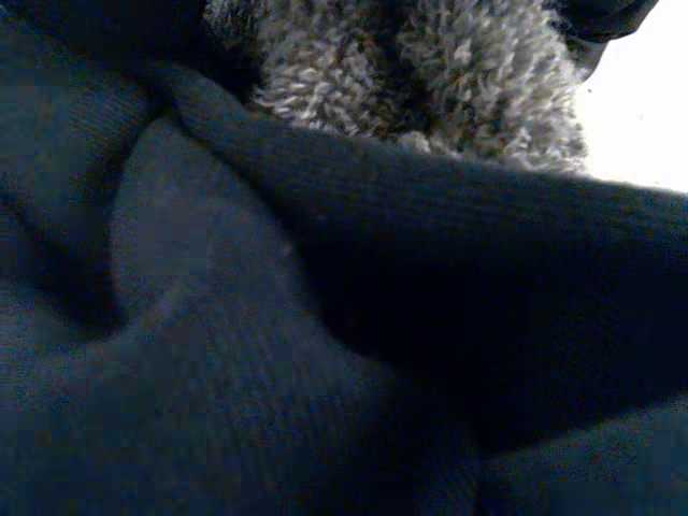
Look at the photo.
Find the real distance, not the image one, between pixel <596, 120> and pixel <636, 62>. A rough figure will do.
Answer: 8 cm.
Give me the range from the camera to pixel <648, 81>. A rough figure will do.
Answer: 46 cm.
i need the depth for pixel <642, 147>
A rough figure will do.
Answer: 45 cm.
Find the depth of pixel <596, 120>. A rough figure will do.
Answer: 46 cm.
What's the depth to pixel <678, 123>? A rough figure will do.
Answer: 45 cm.
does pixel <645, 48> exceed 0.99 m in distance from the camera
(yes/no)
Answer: No.
